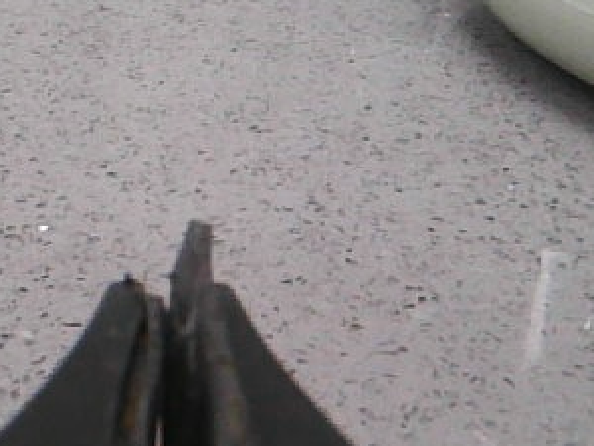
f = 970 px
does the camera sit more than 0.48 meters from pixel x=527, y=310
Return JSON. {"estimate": false}
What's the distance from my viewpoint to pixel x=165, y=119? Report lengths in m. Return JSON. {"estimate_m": 0.288}
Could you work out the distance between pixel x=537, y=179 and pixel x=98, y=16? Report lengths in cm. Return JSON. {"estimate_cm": 16.4}
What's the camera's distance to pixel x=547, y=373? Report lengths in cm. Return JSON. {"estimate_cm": 21.9}
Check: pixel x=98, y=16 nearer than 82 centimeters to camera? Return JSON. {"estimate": true}
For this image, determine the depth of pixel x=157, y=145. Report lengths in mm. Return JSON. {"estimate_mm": 276}
